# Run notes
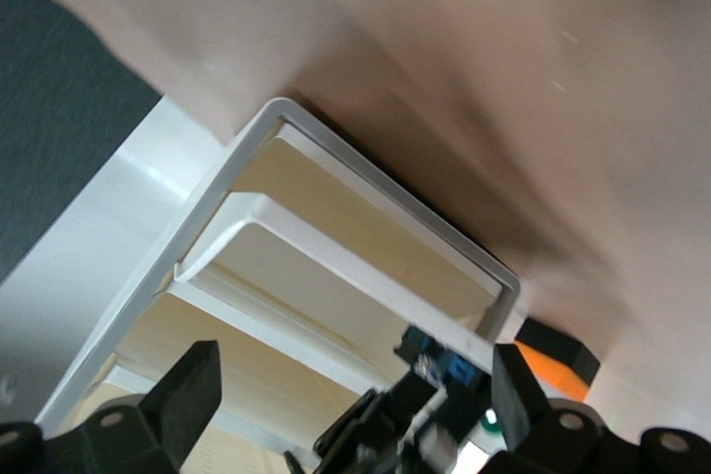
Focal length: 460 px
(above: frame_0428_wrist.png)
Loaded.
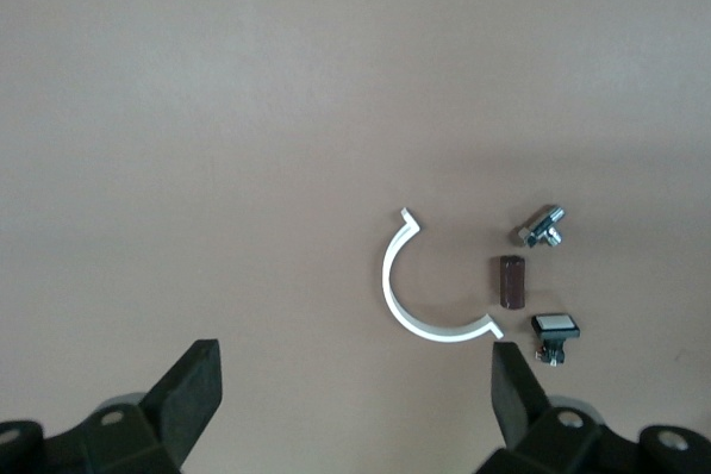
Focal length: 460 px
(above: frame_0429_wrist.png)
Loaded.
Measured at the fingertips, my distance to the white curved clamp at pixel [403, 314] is 0.419 m.
